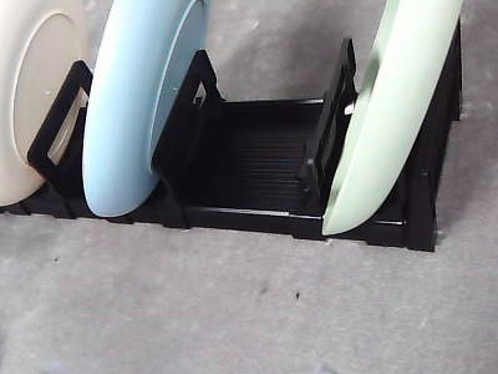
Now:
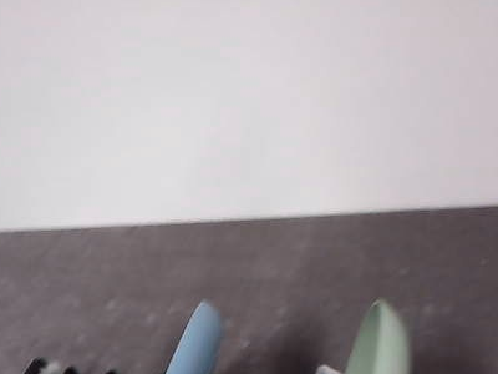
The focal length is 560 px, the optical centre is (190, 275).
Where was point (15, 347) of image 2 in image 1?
out of view
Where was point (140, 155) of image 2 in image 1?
out of view
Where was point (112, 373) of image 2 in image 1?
[80, 64]
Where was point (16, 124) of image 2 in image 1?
out of view
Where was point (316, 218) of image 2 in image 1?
out of view
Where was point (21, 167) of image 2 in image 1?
out of view
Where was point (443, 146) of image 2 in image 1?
out of view
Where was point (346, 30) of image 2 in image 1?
out of view
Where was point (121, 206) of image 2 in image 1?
out of view
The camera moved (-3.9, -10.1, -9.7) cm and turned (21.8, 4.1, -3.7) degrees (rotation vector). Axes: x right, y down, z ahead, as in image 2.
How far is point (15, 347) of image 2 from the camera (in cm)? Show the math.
Same point in image 1: out of view, so can't triangulate
Estimated depth ≈ 80.8 cm
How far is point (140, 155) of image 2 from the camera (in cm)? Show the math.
Same point in image 1: out of view, so can't triangulate
Estimated depth ≈ 88.1 cm
